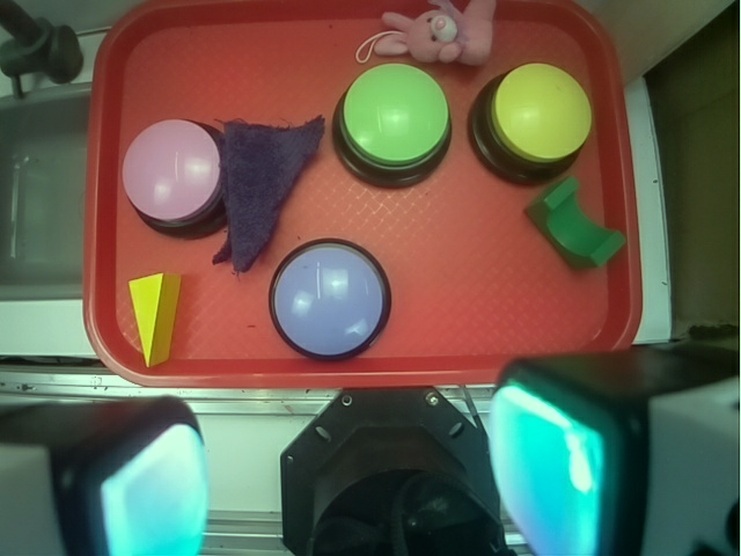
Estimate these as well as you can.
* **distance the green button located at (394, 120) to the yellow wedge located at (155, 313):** 207 mm.
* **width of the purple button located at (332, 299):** 79 mm.
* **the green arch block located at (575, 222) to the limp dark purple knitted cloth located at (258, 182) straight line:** 231 mm.
